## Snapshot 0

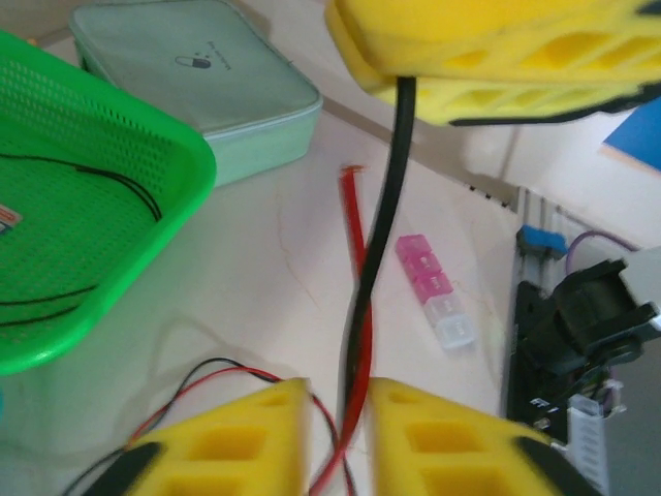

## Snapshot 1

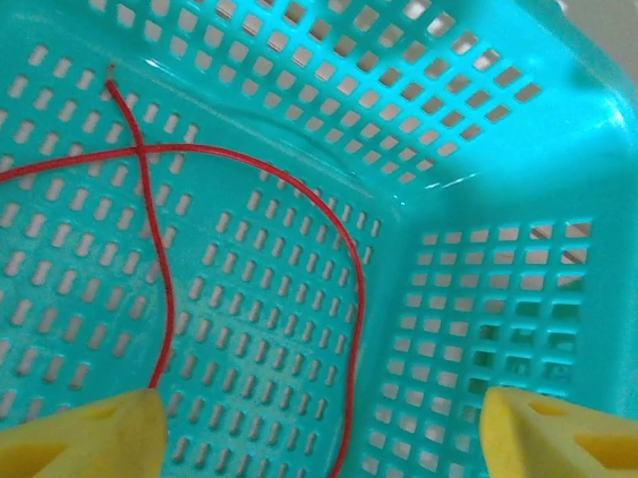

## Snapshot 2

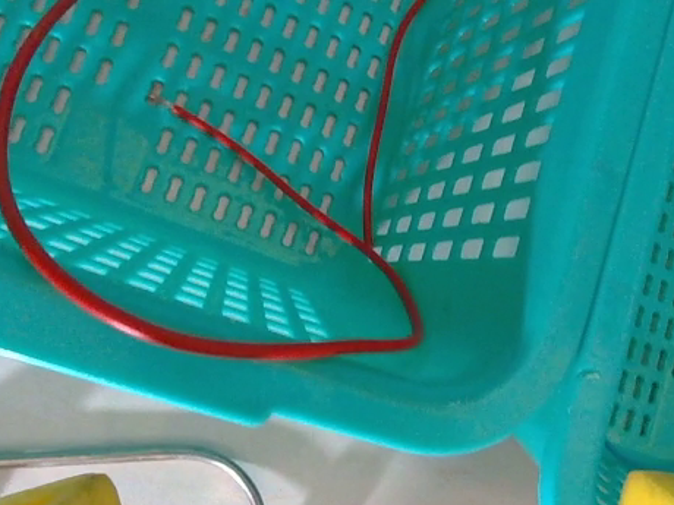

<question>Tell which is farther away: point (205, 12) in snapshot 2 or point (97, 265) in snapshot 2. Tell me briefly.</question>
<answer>Point (205, 12) in snapshot 2.</answer>
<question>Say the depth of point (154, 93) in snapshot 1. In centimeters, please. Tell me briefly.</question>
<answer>Depth: 18.5 cm.</answer>
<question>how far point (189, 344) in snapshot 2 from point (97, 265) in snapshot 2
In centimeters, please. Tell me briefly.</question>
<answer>Somewhere around 3.1 cm.</answer>
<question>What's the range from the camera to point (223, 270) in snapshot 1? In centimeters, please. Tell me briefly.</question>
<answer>18.8 cm.</answer>
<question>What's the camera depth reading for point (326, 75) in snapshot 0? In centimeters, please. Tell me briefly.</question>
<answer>Estimated at 68.1 cm.</answer>
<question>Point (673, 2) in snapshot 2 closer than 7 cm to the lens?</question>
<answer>no</answer>
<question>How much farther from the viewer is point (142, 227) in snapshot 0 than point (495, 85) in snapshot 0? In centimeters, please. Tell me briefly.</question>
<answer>35.0 cm farther.</answer>
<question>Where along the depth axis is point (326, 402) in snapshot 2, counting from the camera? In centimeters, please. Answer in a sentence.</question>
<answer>The depth is 11.2 cm.</answer>
